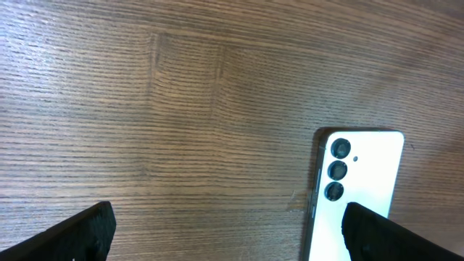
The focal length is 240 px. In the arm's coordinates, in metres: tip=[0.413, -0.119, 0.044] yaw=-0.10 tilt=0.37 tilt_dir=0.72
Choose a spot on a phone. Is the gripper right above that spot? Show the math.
Phone: at (358, 153)
Where the gripper would land: (208, 168)
Error right in the image ≈ 0.107 m
Error up in the image ≈ 0.004 m
Image right, in the arm's axes = (cos(yaw), sin(yaw)) = (cos(-0.10), sin(-0.10)) = (0.995, -0.100)
Image up, in the arm's axes = (-sin(yaw), cos(yaw)) = (0.100, 0.995)
Move = error right × image right + error up × image up = 0.107 × (0.995, -0.100) + 0.004 × (0.100, 0.995) = (0.107, -0.007) m
Goal = tip + move = (0.413, -0.119) + (0.107, -0.007) = (0.520, -0.126) m
Length of the move = √(0.107² + (-0.007)²) = 0.107 m
Lined up (within 0.02 m)? 0.107 ≥ 0.02, so no
